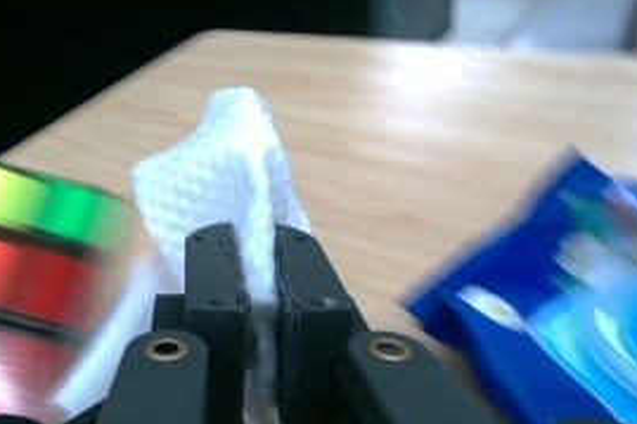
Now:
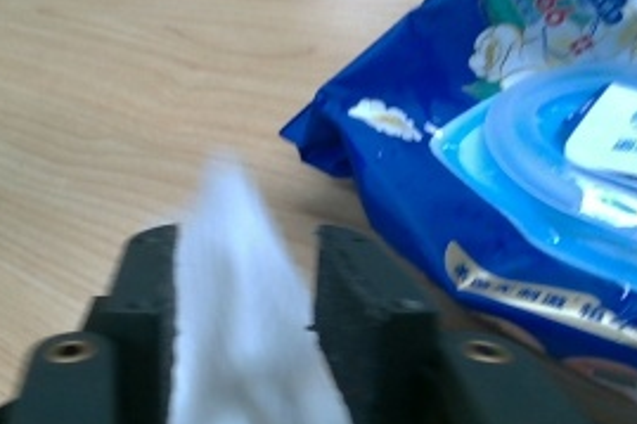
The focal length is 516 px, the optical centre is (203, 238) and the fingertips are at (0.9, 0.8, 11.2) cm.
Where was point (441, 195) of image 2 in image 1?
[545, 379]
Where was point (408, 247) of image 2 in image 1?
[516, 415]
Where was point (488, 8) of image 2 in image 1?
[574, 219]
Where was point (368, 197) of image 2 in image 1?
[481, 371]
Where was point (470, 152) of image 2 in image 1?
[566, 343]
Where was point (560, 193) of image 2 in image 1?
out of view
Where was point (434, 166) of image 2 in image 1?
[537, 353]
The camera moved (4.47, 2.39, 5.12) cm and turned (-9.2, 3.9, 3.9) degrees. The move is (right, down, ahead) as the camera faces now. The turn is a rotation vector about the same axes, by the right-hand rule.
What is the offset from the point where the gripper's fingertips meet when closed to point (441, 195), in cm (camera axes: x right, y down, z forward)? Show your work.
Same point in image 1: (545, 379)
Lens distortion: small
Without the rotation = (545, 379) rotated by (9.2, -3.9, -3.9) degrees = (494, 269)
Disparity in y = 269 - 195 = 74 px
Pixels from centre = 269 - 238 = 31 px
Depth = (focal length * move down - pixels from centre * move ahead) / disparity = (516 * 2.39 - 31 * 5.12) / 74 = (1233.24 - 158.72) / 74 = 1074.52 / 74 = 14.5 cm
Right of the camera = (x - centre x) * depth / focal length = (441 - 203) * 14.5 / 516 = 6.7 cm
Down from the camera = (y - centre y) * depth / focal length = (195 - 238) * 14.5 / 516 = -1.2 cm
From the fingertips = (right, down, depth) - fingertips = (6.7, -1.2, 14.5) - (0.9, 0.8, 11.2) = (5.8, -2.0, 3.3) cm
Between the fingers? no
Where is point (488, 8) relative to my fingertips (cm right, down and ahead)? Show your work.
Same point in image 1: (574, 219)
Lens distortion: small
Without the rotation = (574, 219) rotated by (9.2, -3.9, -3.9) degrees = (526, 114)
Disparity in y = 114 - 8 = 106 px
Pixels from centre = 114 - 238 = -124 px
Depth = (focal length * move down - pixels from centre * move ahead) / disparity = (516 * 2.39 - (-124) * 5.12) / 106 = (1233.24 - (-634.88)) / 106 = 1868.12 / 106 = 17.6 cm
Right of the camera ~ 9.9 cm
Down from the camera ~ -7.9 cm
From the fingertips = (right, down, depth) - fingertips = (9.9, -7.9, 17.6) - (0.9, 0.8, 11.2) = (9.0, -8.7, 6.4) cm
Between the fingers? no
